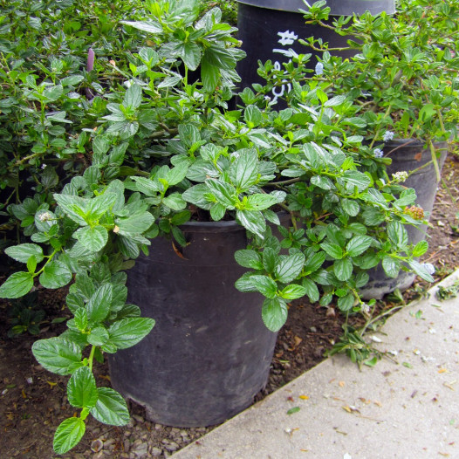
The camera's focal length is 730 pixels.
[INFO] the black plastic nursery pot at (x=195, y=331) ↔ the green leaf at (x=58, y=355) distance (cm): 32.9
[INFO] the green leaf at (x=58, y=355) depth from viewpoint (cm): 73.7
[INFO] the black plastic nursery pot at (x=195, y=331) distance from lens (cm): 104.1
